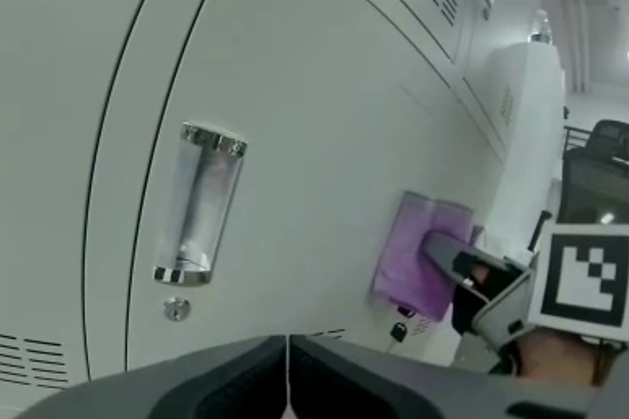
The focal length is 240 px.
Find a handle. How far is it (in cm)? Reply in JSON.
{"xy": [209, 162], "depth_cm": 14.7}
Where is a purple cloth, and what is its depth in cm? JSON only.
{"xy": [404, 276], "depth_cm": 24.5}
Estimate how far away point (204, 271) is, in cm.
16.9
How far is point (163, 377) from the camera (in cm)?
6.6
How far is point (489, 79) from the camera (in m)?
0.283
